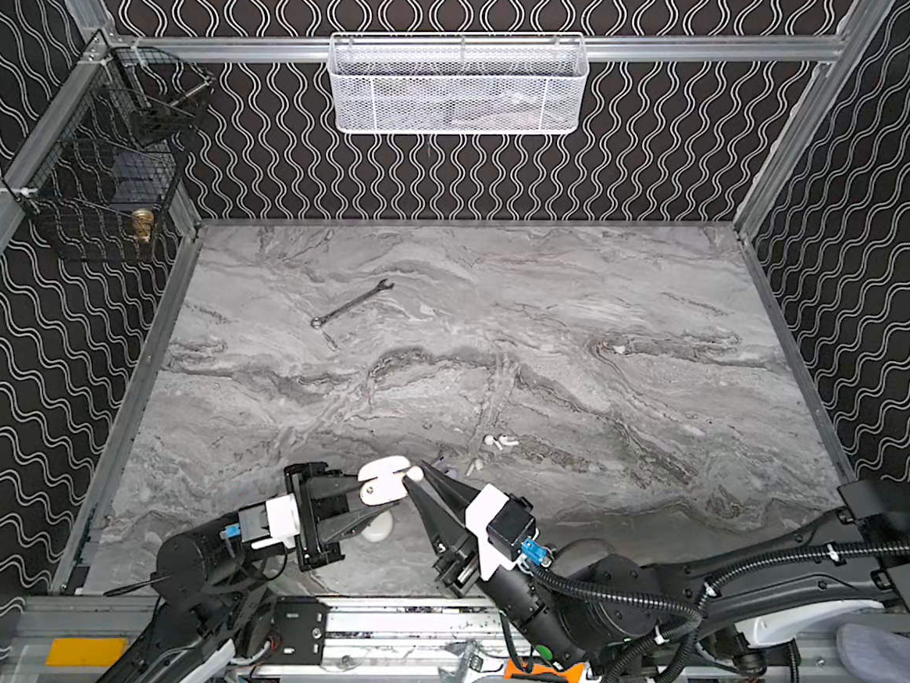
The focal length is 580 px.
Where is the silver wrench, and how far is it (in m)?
(314, 322), 1.070 m
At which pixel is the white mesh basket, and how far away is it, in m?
(415, 81), 0.611 m
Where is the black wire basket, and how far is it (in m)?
(112, 176), 0.927 m
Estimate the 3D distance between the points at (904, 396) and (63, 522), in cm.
123.2
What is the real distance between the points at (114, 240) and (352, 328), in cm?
42.7
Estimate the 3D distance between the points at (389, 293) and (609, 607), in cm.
75.6
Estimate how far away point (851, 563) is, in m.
0.436
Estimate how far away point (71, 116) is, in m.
0.819
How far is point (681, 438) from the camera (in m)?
0.932
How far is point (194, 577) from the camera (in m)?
0.533
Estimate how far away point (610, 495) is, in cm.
87.4
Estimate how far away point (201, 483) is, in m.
0.890
